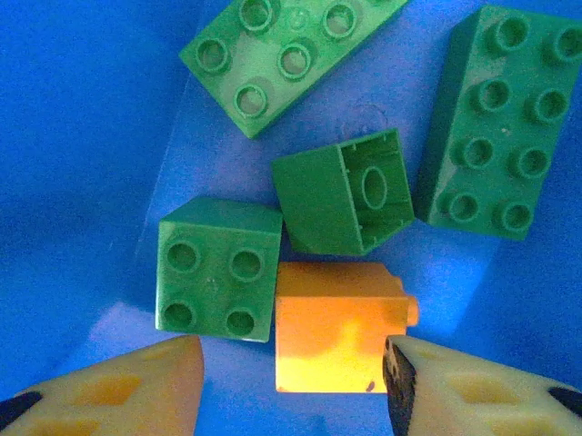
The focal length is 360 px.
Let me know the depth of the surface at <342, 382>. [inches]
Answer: 4.1 inches
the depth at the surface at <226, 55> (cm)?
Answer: 10.0 centimetres
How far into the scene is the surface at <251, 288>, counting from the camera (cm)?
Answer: 9.2 centimetres
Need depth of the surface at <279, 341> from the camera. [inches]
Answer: 4.0 inches
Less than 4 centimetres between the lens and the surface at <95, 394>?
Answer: no
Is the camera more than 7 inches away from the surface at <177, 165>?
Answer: no
